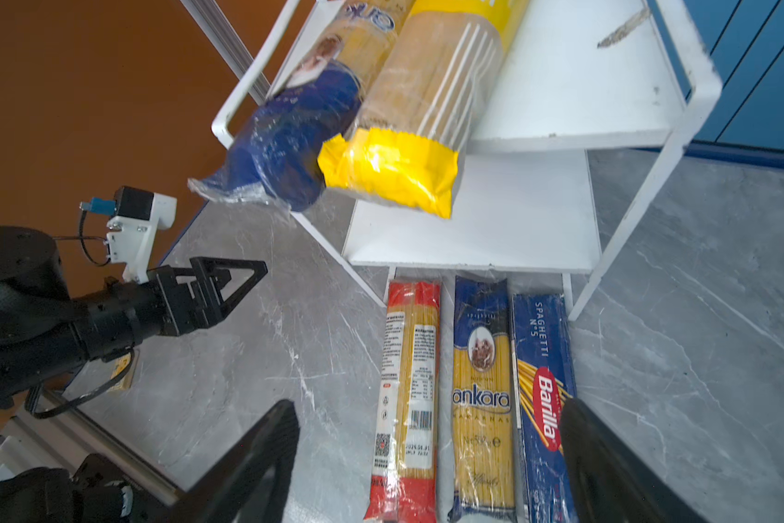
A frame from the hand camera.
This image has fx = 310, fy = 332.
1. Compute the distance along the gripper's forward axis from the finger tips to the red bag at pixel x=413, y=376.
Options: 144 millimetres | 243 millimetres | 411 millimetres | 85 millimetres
243 millimetres
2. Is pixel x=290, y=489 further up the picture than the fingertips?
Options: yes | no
no
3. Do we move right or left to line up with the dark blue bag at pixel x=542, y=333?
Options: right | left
right
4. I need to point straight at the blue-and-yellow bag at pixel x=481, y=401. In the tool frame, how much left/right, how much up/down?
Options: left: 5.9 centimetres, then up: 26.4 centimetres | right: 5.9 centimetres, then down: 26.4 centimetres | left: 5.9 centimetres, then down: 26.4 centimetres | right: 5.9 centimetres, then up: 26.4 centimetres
right: 5.9 centimetres, then down: 26.4 centimetres
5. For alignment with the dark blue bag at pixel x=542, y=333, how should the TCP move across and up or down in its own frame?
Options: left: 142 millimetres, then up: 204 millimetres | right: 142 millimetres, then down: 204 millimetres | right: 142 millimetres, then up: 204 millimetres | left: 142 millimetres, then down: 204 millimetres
right: 142 millimetres, then down: 204 millimetres
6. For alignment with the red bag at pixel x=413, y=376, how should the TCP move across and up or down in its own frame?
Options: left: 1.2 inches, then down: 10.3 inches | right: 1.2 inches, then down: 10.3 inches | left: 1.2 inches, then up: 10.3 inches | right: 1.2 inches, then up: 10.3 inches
left: 1.2 inches, then down: 10.3 inches
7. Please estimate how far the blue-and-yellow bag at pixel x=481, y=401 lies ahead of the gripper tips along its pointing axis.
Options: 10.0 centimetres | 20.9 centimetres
20.9 centimetres
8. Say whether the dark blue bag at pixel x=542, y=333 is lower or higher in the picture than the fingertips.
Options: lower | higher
higher
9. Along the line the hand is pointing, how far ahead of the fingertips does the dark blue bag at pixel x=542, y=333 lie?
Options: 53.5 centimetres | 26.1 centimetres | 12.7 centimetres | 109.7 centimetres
26.1 centimetres
